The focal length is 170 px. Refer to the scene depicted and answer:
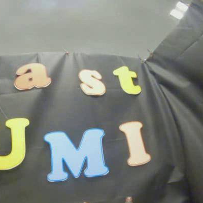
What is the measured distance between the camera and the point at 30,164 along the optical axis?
0.76 metres

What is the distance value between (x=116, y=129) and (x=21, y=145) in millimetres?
634

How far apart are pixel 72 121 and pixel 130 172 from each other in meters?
0.53

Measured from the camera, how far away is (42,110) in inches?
38.23

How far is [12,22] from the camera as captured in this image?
218.3 cm

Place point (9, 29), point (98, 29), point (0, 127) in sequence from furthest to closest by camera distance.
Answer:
point (98, 29) → point (9, 29) → point (0, 127)

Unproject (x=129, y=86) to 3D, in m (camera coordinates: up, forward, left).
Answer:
(0.154, 1.385, -0.248)

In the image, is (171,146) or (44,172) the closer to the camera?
(44,172)

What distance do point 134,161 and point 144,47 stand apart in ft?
9.30

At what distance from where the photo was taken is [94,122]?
1.07 meters

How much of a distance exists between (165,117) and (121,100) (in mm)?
394

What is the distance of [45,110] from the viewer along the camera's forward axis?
97.8 centimetres

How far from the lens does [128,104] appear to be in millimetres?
1270

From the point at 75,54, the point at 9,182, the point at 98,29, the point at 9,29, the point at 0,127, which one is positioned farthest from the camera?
the point at 98,29

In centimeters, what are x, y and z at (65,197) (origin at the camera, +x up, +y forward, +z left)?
(-59.3, 73.3, 15.5)

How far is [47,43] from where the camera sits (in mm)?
2732

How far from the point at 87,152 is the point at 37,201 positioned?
435 millimetres

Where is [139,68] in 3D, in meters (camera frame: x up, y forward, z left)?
(0.381, 1.585, -0.407)

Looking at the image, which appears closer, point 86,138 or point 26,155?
point 26,155

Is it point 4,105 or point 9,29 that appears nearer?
point 4,105

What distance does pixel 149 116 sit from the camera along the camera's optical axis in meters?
1.26

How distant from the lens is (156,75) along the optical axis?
1485 mm

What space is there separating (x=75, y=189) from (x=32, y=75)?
929 millimetres
